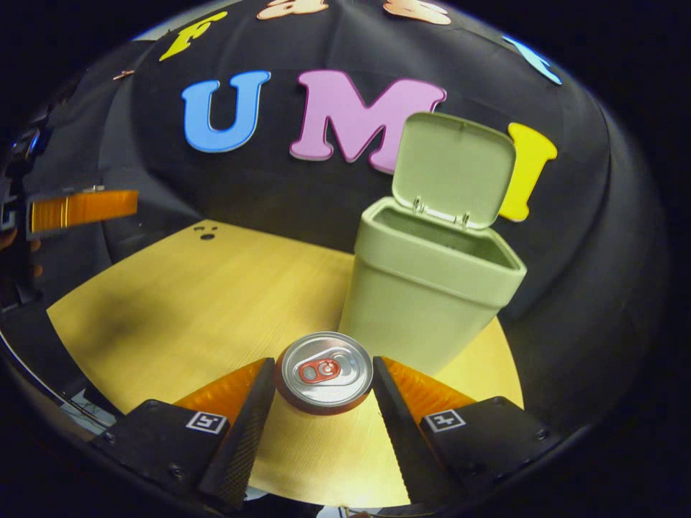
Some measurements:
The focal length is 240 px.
Input: Where along the depth axis is the pale green bin at pixel (430, 288), counting from the camera?
Output: 23.7 cm.
Input: Where along the depth axis is the pop can at pixel (326, 373), counting from the camera?
Output: 11.3 cm.
Input: Where along the depth axis is the spot at (457, 178), counting from the camera?
Output: 33.1 cm.
Input: Where along the depth axis is the spot at (306, 301), counting from the camera?
Output: 52.0 cm.
Input: Where along the depth axis is the wooden desktop at pixel (185, 302), counting from the camera?
Output: 42.4 cm.
Input: Where along the depth axis is the spot at (189, 246), counting from the camera?
Output: 63.8 cm.
Input: How far away from the viewer does the spot at (293, 164) sit?
Output: 56.3 cm.
Input: Let me know the depth of the spot at (209, 121).
Output: 46.8 cm.
